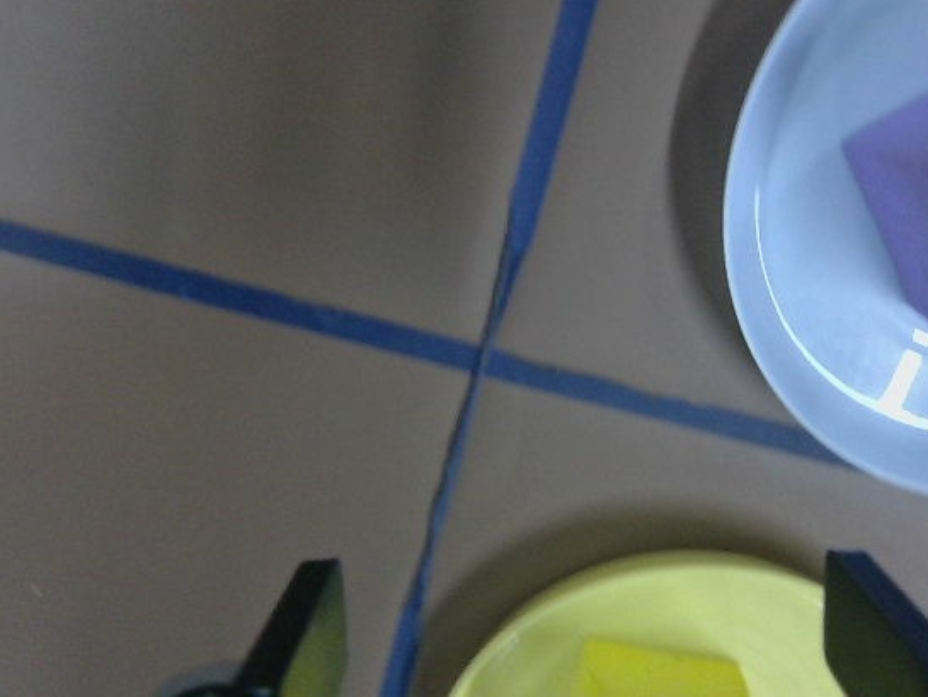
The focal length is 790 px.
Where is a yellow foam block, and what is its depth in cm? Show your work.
Position in the image: (615, 670)
Edges: (579, 668), (738, 668)
Size in pixels = 738 - 579 = 159 px
Physical size ≈ 5.8 cm
Distance = focal length · physical size / size in pixels = 790 · 5.8 / 159 = 28.8 cm
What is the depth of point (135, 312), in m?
0.26
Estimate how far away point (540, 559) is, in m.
0.28
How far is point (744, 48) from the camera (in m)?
0.23
